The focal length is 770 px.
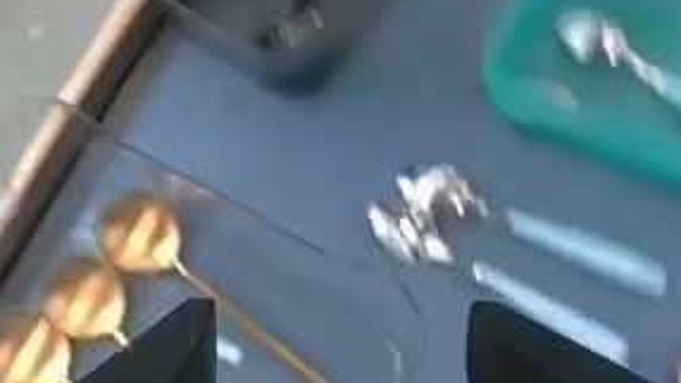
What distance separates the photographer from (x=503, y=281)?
44.2 centimetres

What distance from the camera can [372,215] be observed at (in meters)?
0.47

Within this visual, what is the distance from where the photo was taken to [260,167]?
492 millimetres

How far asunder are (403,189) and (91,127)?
0.21 m

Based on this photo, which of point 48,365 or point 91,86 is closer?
point 48,365

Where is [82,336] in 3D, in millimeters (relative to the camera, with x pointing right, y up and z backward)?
(-158, -89, -459)

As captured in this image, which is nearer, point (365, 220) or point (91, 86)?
point (365, 220)

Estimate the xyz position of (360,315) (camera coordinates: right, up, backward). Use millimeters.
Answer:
(11, -72, -453)

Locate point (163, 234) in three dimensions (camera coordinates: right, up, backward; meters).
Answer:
(-0.110, -0.026, -0.468)

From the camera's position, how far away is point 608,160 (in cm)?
46.1

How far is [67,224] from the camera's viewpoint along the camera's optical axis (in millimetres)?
495

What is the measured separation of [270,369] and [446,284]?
0.373ft

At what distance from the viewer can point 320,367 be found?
446 mm

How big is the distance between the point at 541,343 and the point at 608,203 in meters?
0.38

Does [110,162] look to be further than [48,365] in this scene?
Yes

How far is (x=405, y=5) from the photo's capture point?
20.34 inches

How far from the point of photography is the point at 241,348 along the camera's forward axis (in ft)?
1.49

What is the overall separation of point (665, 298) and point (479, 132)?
13.9 cm

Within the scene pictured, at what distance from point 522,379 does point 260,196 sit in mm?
404

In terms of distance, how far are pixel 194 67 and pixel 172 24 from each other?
0.04m

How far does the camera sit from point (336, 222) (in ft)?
1.55
